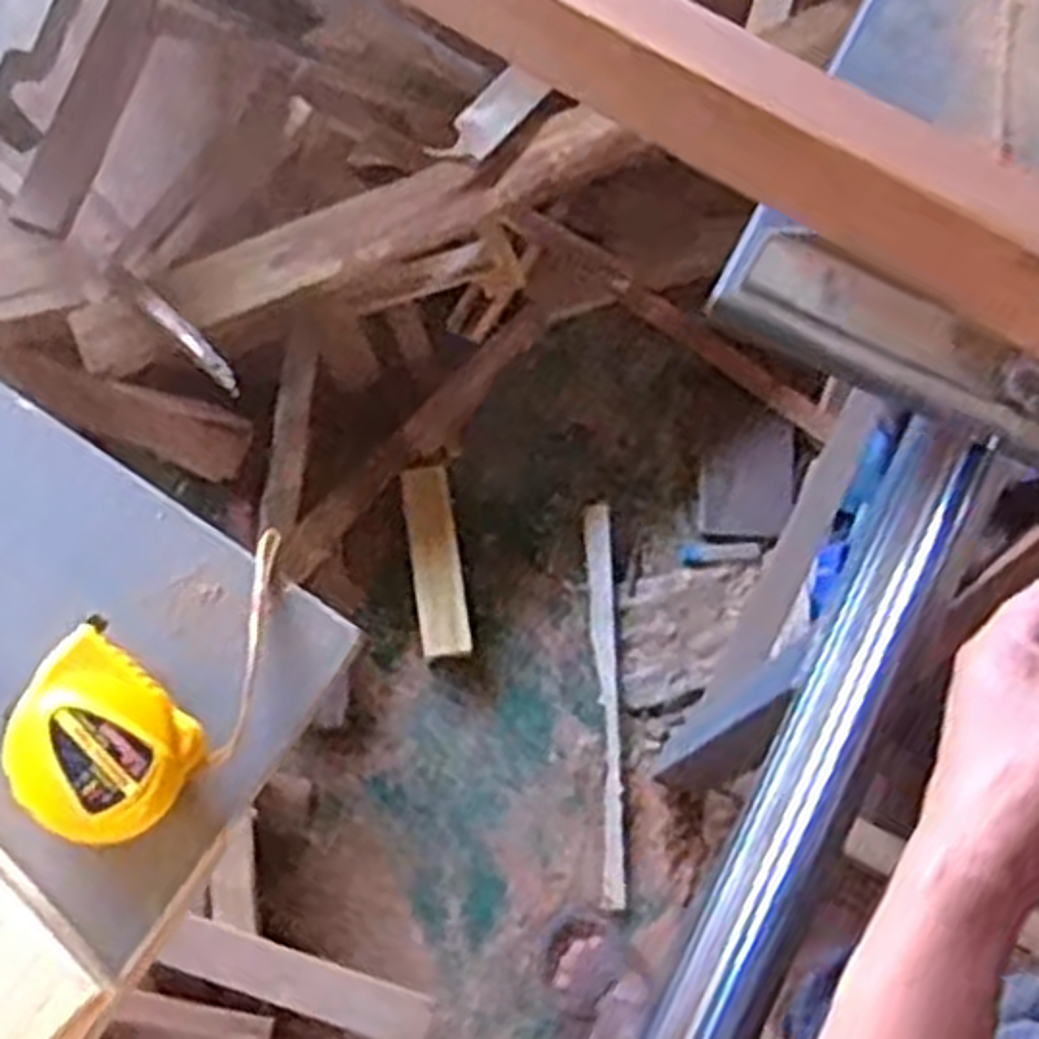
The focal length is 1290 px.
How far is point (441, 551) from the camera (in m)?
1.404
